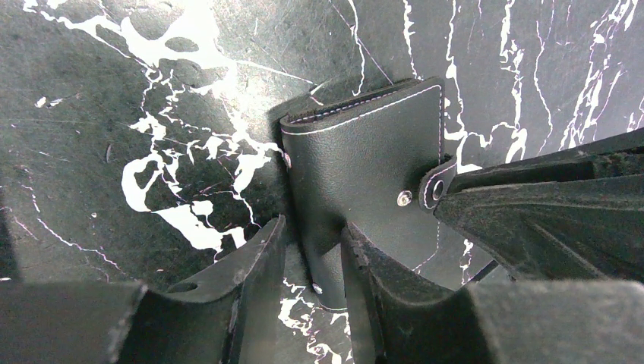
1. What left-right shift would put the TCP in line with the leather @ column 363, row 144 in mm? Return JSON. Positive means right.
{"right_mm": 21}
